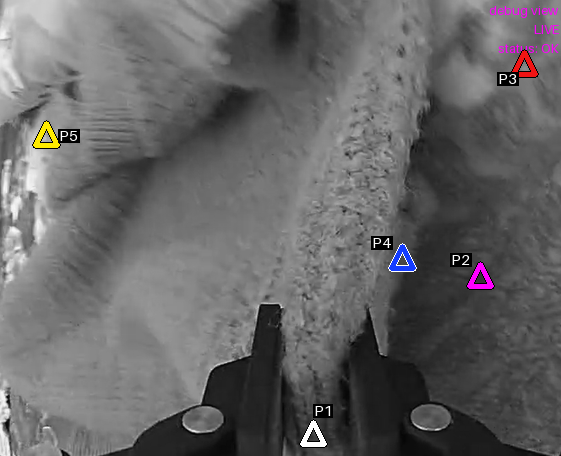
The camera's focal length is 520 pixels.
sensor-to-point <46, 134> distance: 607 mm
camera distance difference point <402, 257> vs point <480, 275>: 25 mm
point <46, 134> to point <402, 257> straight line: 563 mm
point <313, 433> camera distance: 110 mm
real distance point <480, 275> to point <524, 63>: 67 mm
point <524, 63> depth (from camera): 140 mm
